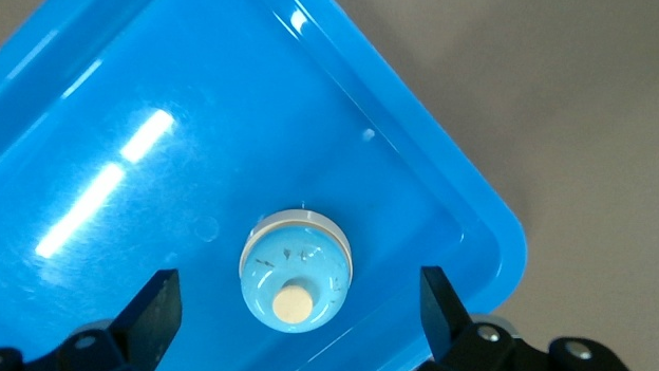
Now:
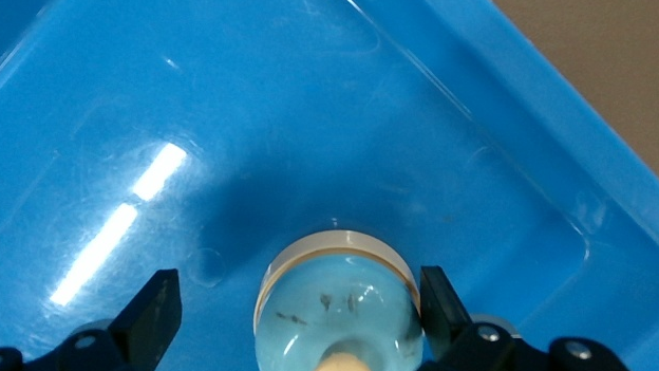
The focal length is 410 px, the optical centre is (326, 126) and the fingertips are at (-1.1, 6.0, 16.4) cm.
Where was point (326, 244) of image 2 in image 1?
[292, 218]
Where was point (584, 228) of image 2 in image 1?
[461, 220]
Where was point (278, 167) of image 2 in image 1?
[260, 165]
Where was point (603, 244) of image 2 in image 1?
[471, 232]
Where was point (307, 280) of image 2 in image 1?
[277, 240]
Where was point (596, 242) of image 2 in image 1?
[467, 230]
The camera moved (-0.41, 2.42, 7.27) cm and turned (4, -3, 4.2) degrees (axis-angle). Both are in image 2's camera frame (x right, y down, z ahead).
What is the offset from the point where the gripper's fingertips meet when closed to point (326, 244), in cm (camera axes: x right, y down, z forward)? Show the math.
Same point in image 1: (292, 218)
Lens distortion: small
Corrected for the turn = (292, 218) rotated by (-4, 3, -4.2) degrees = (321, 250)
Parallax in y = 250 - 244 = 6 px, too small to triangulate
Estimated depth ~ 15.0 cm
Right of the camera = (x - centre x) * depth / focal length = (326 - 326) * 15.0 / 410 = 0.0 cm
Down from the camera = (y - centre y) * depth / focal length = (244 - 126) * 15.0 / 410 = 4.3 cm
From the fingertips = (right, down, depth) - fingertips = (0.0, 4.3, 15.0) - (-1.1, 6.0, 16.4) = (1.1, -1.7, -1.4) cm
Between the fingers? maybe
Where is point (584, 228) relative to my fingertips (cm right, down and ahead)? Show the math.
Same point in image 1: (461, 220)
Lens distortion: small
Corrected for the turn = (461, 220) rotated by (-4, 3, -4.2) degrees = (496, 241)
Parallax in x = 496 - 584 = -88 px
Pixels from centre = 496 - 326 = 170 px
Depth = (focal length * move right - pixels from centre * move ahead) / parallax = (410 * (-0.41) - 170 * 7.27) / (-88) = (-168.1 - 1235.9) / (-88) = -1404 / (-88) = 16.0 cm
Right of the camera = (x - centre x) * depth / focal length = (584 - 326) * 16.0 / 410 = 10.1 cm
Down from the camera = (y - centre y) * depth / focal length = (228 - 126) * 16.0 / 410 = 4.0 cm
From the fingertips = (right, down, depth) - fingertips = (10.1, 4.0, 16.0) - (-1.1, 6.0, 16.4) = (11.2, -2.0, -0.4) cm
Between the fingers? no
